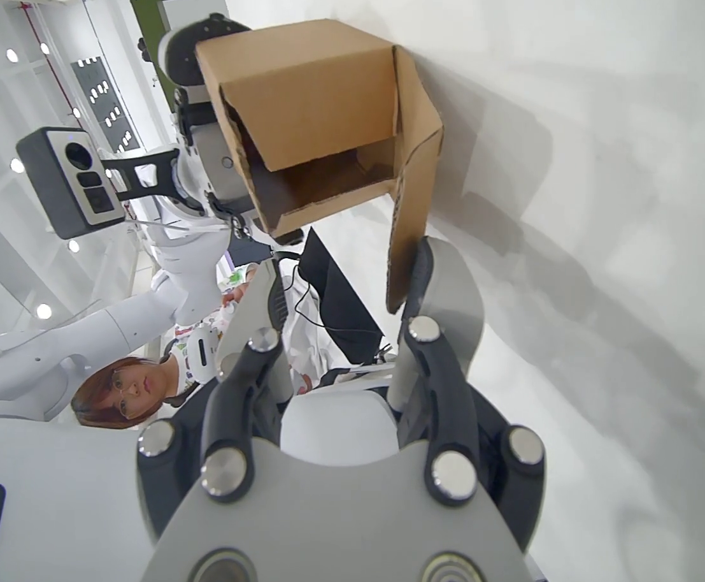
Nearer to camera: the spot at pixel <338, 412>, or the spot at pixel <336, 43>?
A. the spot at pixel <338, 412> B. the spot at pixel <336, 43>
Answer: B. the spot at pixel <336, 43>
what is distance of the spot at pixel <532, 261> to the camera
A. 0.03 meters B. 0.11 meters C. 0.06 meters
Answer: B. 0.11 meters
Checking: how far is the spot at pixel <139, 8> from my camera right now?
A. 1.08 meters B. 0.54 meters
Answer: B. 0.54 meters
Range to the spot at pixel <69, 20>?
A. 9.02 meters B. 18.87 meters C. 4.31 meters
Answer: C. 4.31 meters
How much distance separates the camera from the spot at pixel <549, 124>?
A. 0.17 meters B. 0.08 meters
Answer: B. 0.08 meters
